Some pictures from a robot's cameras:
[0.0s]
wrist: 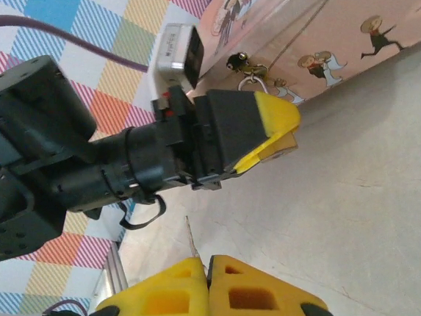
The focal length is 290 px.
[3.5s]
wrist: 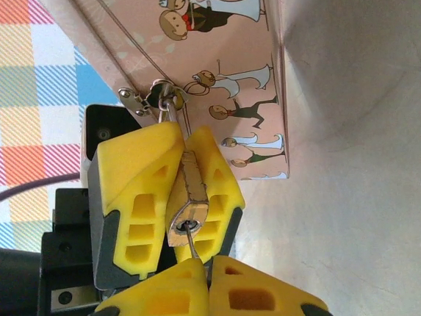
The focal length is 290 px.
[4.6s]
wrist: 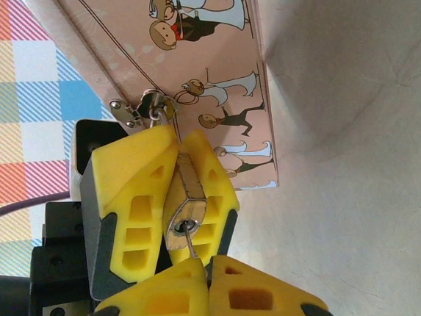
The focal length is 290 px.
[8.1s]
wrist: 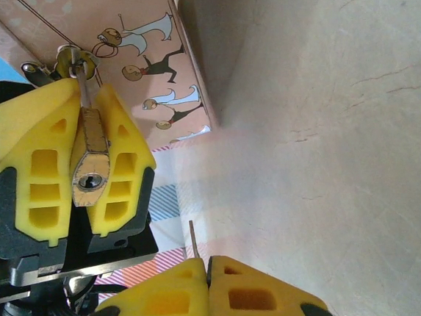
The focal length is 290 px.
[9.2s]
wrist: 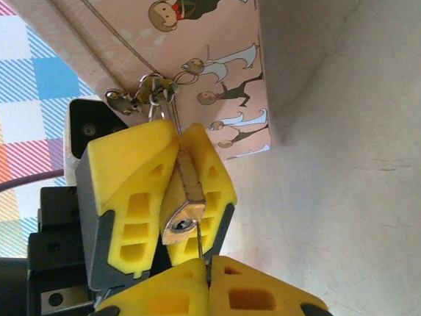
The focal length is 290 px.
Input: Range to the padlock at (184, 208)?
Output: Depth: 0.10 metres.
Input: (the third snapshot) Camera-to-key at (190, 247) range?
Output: The depth is 0.11 metres.
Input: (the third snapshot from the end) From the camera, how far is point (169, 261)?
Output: Around 0.14 metres.
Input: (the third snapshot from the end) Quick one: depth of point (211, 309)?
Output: About 0.06 metres from the camera.
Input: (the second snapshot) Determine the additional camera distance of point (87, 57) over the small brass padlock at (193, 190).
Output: 0.03 metres behind.
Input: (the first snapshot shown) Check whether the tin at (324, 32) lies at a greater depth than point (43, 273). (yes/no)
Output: no
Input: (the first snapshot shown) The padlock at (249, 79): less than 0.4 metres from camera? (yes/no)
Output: yes
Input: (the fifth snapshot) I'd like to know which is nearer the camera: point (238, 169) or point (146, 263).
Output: Point (146, 263), by the look of it.
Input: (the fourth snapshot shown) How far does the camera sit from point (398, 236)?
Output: The depth is 0.09 metres.
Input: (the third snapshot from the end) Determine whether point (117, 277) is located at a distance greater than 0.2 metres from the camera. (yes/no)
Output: no
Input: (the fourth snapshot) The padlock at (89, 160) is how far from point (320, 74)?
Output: I'd say 0.09 metres.
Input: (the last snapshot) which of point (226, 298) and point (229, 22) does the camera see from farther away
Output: That's point (229, 22).
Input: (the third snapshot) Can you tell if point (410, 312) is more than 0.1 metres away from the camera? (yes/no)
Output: yes
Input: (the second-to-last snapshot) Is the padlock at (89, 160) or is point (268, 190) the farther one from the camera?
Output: Point (268, 190) is the farther one.
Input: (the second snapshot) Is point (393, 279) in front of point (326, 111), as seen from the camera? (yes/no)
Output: yes
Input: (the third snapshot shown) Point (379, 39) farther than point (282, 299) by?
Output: Estimated 0.10 metres.
